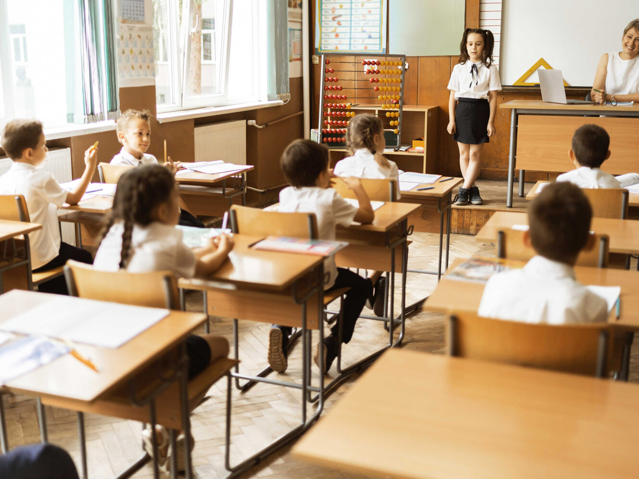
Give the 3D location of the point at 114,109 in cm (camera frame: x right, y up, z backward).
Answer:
(-140, 89, -489)

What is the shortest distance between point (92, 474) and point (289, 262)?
1.01 m

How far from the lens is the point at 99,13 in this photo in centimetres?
466

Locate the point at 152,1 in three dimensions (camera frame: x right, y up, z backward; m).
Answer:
(-1.27, 1.82, -5.46)

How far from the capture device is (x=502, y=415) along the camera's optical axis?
1.39 m

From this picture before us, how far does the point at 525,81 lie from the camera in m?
6.91

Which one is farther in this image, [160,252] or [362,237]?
[362,237]

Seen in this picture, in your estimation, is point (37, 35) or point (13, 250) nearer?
point (13, 250)

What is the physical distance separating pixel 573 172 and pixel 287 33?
4171 mm

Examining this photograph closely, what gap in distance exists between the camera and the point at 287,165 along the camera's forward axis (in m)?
2.96

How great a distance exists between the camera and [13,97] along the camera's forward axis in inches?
174

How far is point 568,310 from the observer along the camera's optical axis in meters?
1.75

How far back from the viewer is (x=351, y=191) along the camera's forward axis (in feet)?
11.9

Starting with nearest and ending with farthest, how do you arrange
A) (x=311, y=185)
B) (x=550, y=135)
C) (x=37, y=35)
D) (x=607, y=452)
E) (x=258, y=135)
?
(x=607, y=452)
(x=311, y=185)
(x=37, y=35)
(x=550, y=135)
(x=258, y=135)

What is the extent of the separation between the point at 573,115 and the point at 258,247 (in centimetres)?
390

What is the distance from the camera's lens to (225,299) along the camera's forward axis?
108 inches

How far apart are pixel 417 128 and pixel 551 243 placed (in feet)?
18.9

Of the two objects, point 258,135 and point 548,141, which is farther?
point 258,135

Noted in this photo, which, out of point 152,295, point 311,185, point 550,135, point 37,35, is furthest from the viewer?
point 550,135

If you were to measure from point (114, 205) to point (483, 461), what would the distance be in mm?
1419

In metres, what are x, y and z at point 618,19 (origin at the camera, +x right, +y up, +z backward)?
(2.69, 1.98, -6.59)

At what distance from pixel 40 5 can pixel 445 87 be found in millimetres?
3996

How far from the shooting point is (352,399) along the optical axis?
1.44 m
